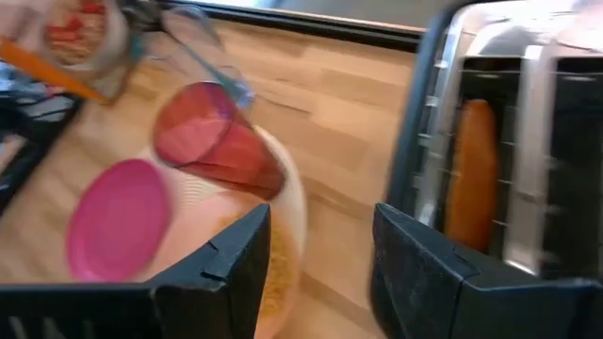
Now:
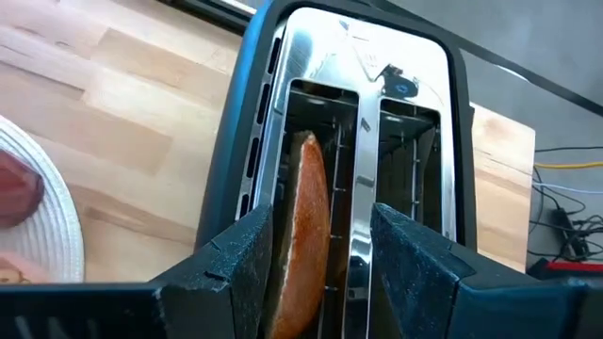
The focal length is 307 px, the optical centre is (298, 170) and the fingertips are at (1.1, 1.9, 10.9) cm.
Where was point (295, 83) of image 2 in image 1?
[466, 63]
